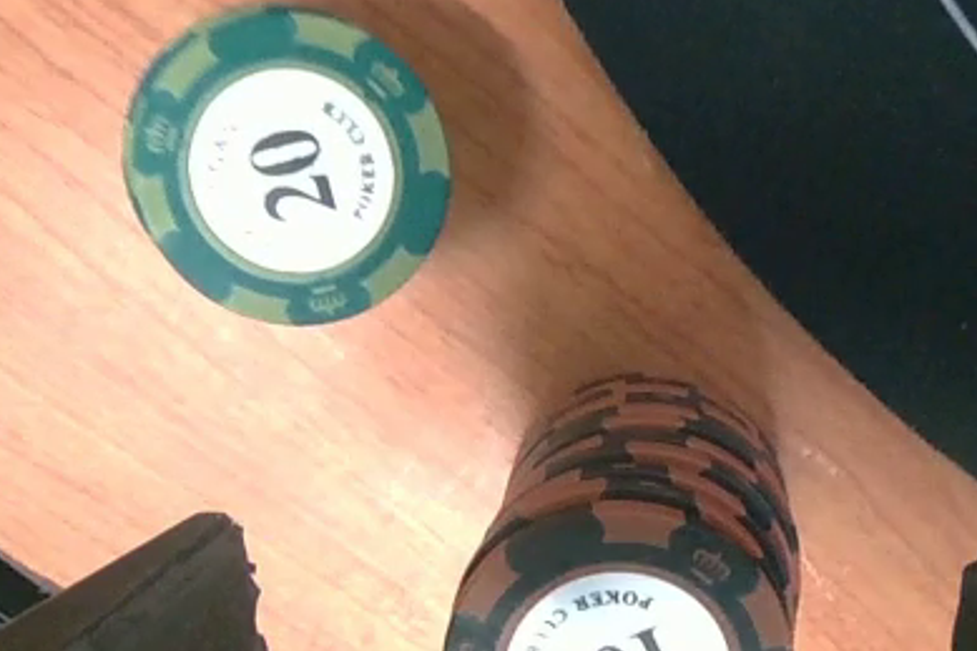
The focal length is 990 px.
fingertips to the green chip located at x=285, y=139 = 6.8 cm
